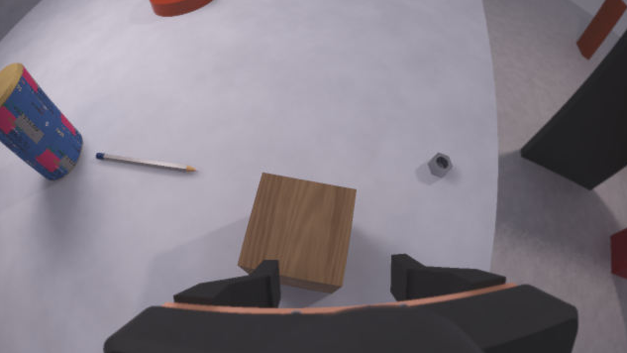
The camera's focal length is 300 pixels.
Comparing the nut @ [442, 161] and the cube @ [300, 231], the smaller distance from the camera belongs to the cube.
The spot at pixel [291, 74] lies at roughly 0.305 metres from the camera.
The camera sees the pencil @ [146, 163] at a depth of 0.244 metres.
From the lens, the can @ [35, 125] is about 0.180 metres away.
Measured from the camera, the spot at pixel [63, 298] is 0.187 metres away.
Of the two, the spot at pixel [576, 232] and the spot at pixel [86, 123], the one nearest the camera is the spot at pixel [86, 123].
